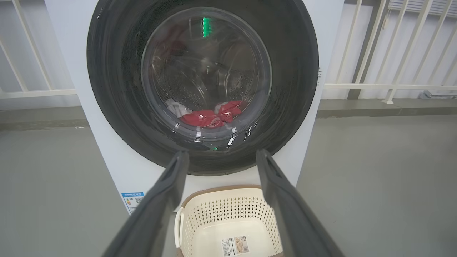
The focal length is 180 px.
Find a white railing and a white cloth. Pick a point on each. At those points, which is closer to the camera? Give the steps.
White railing: pixel (397, 85), depth ≈ 143.3 cm
White cloth: pixel (176, 108), depth ≈ 47.6 cm
Comparison: 47.6 < 143.3
Closer: white cloth
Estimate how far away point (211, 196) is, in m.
0.563
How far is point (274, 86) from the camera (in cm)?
43.9
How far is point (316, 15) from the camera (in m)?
0.355
